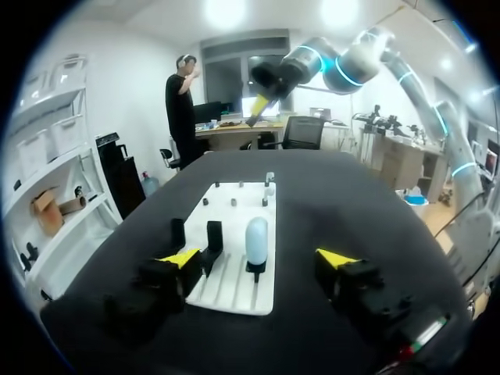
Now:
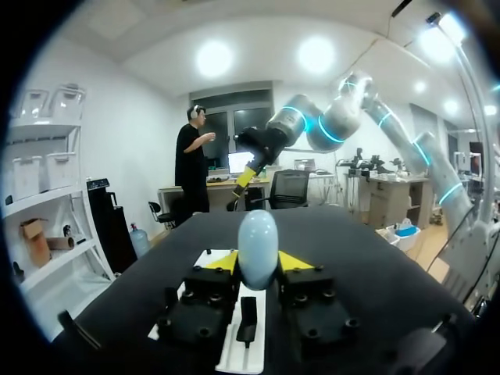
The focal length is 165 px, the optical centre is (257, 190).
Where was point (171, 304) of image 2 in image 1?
[177, 235]
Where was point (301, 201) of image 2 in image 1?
[315, 148]
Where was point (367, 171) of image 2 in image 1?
[383, 129]
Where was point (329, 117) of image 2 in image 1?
[346, 59]
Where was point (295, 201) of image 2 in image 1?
[308, 148]
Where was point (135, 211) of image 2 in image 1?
[146, 159]
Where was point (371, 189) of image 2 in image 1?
[385, 149]
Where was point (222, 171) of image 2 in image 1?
[235, 115]
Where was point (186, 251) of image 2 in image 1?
[194, 187]
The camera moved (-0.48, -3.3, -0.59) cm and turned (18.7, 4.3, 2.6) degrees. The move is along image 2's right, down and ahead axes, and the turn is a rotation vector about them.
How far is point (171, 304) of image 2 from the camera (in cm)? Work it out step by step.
In image 1: (177, 235)
Lens distortion: too large to triangulate
Estimated depth ≈ 17.4 cm
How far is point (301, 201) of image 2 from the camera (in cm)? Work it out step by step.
In image 1: (315, 148)
Lens distortion: small
With the camera's turn undone = (315, 148) rotated by (-18.7, -4.3, -2.6) degrees = (299, 201)
Disparity in x = 299 - 301 = -2 px, too small to triangulate
Estimated depth ≈ 160.8 cm
